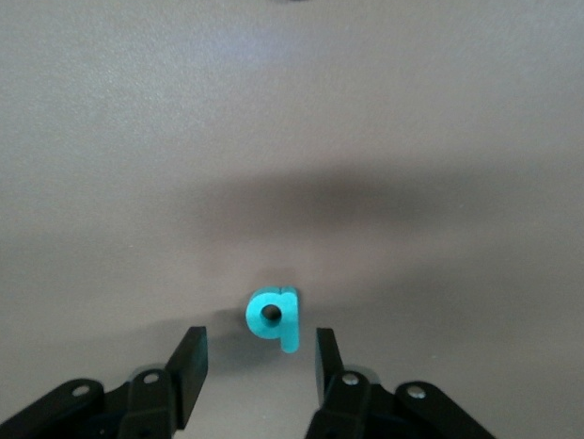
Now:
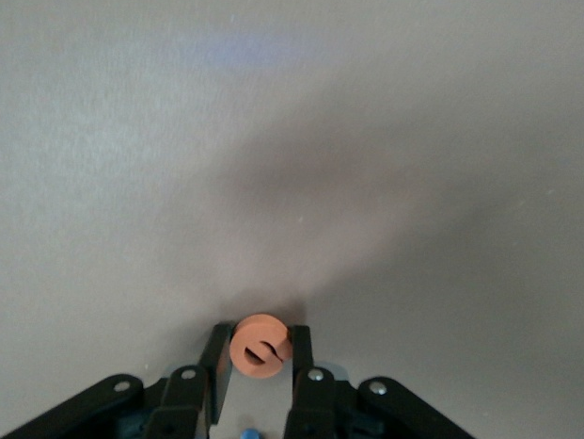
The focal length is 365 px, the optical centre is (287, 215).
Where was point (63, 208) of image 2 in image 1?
[265, 278]
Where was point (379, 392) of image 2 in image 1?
on the gripper
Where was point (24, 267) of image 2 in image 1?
[210, 308]
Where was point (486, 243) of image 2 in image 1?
[554, 421]
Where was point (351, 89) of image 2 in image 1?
[517, 280]
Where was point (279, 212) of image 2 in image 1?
[422, 343]
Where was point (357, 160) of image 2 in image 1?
[495, 330]
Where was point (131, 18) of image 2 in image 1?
[392, 167]
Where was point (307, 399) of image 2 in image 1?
on the gripper
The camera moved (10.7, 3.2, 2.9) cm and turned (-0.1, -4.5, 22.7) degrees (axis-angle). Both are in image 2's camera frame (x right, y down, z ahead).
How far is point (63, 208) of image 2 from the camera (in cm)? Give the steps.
Match in image 1: (265, 278)
Lens distortion: small
Without the rotation = (265, 278) rotated by (0.1, 4.5, -22.7) degrees = (319, 275)
Shift in x = 319 − 63 = 256 px
Pixels from centre = 319 − 287 = 32 px
Depth = (focal length × move right − pixels from centre × move ahead) ÷ shift = (365 × 10.7 − 32 × 2.9) ÷ 256 = (3905.5 − 92.8) ÷ 256 = 3812.7 ÷ 256 = 14.9 cm
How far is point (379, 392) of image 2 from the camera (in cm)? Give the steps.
Match in image 1: it moves with the camera, so can't triangulate
Depth by eye ≈ 10.7 cm
